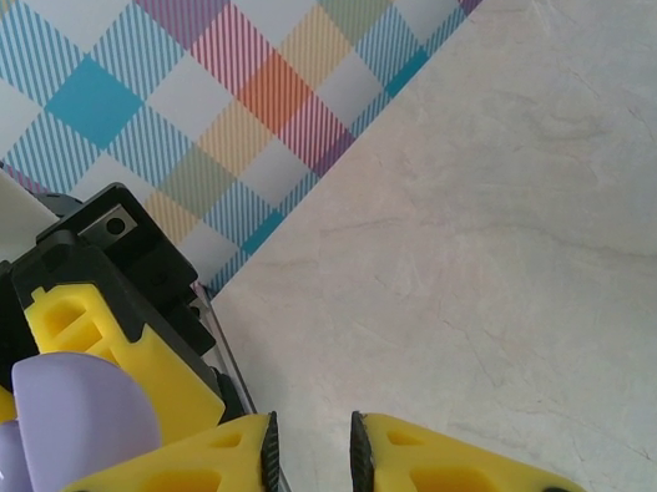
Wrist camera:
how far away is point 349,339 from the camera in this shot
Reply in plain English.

The estimated depth of point 349,339 from the camera is 53.9 cm.

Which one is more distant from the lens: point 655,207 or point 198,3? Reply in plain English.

Of point 655,207 and point 198,3, the one sitting further away is point 198,3.

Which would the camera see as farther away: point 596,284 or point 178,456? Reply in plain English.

In this photo, of point 596,284 and point 178,456, the more distant one is point 596,284.

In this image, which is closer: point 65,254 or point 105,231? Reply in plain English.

In the comparison between point 65,254 and point 105,231, the closer to the camera is point 65,254.

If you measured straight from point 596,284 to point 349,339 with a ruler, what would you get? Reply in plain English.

Point 596,284 and point 349,339 sit about 24.6 cm from each other.

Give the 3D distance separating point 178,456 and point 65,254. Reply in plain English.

The segment joining point 178,456 and point 65,254 has a length of 8.9 cm.

